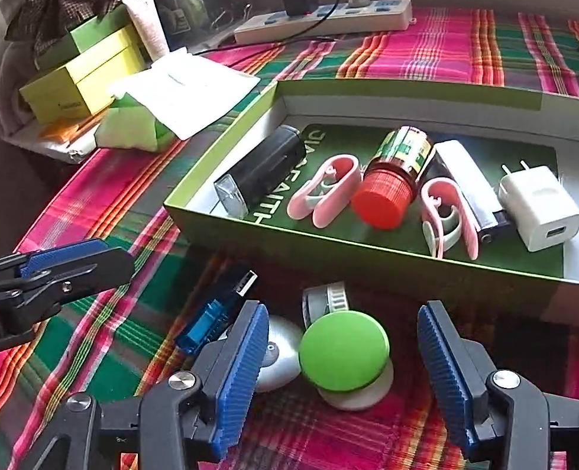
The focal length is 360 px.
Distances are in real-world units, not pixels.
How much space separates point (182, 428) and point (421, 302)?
0.13 meters

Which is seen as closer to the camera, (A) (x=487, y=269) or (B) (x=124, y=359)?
(A) (x=487, y=269)

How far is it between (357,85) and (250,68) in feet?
0.71

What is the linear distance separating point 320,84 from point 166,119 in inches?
5.45

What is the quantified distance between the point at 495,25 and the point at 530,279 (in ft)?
1.37

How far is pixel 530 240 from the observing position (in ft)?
0.49

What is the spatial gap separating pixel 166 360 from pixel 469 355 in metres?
0.15

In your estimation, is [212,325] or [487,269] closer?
[487,269]

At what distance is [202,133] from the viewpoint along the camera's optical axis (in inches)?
12.98

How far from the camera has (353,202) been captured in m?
0.19

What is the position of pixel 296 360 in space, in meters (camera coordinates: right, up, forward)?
(0.002, -0.052, 0.145)

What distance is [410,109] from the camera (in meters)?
0.24

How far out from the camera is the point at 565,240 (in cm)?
15.0

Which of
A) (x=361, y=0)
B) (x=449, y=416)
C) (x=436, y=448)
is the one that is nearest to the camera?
(x=449, y=416)

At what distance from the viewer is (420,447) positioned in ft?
0.39

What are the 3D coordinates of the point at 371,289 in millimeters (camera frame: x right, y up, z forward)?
(39, -27, 170)

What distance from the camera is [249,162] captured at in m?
0.22

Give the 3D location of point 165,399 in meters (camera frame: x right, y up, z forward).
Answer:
(-0.029, -0.037, 0.074)

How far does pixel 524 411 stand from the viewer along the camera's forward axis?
0.06m

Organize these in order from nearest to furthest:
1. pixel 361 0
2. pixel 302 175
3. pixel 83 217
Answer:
pixel 302 175 < pixel 83 217 < pixel 361 0

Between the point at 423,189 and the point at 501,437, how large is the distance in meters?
0.14

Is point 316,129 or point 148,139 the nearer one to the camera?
point 316,129

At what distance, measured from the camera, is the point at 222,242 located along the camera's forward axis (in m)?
0.20
